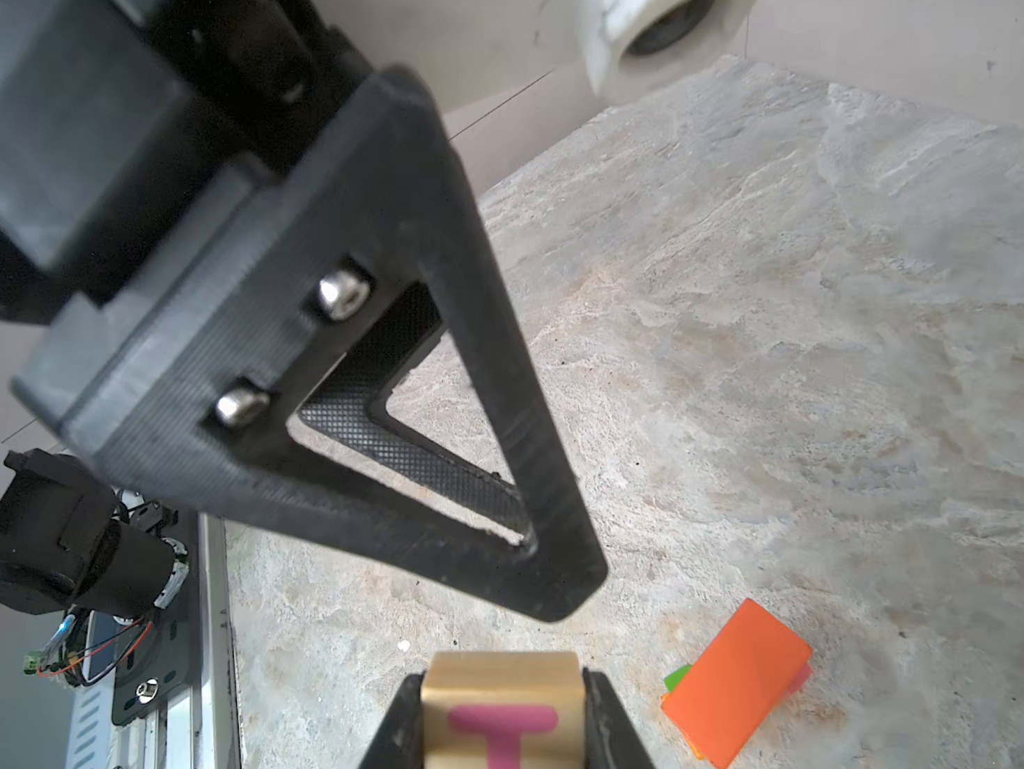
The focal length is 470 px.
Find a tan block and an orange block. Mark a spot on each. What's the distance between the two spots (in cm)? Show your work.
Tan block: pixel (503, 703), depth ≈ 8.2 cm
Orange block: pixel (749, 668), depth ≈ 19.4 cm
Offset in the image plane ≈ 11.2 cm
Depth offset = 19.4 − 8.2 = 11.2 cm
Straight-line distance = √(offset in the image plane² + depth offset²) = √(11.2² + 11.2²) = 15.8 cm
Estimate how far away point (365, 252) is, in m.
0.063
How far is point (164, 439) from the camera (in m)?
0.065
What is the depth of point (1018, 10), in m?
0.346
